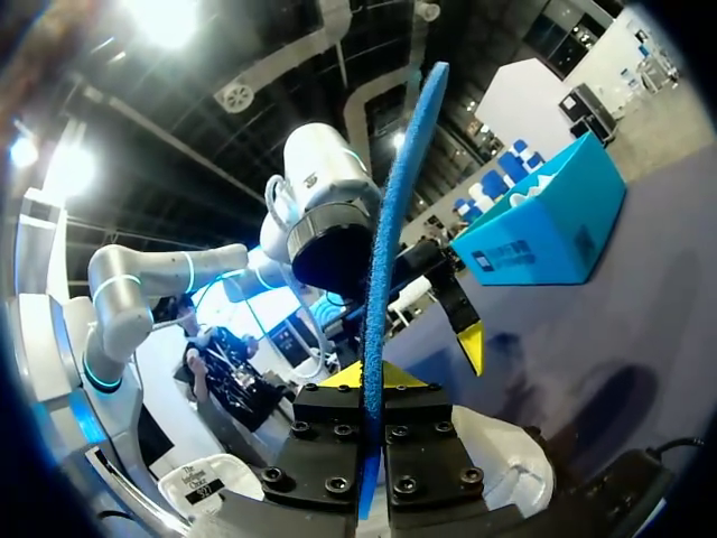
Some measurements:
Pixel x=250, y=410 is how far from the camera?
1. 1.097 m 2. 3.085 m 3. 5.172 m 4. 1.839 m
1.
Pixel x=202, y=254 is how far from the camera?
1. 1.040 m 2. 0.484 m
2.
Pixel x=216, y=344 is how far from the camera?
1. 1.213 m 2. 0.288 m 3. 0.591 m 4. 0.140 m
1.
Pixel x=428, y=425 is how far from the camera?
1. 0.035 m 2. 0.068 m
2.
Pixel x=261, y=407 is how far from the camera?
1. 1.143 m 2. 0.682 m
1.
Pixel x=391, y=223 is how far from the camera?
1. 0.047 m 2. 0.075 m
2.
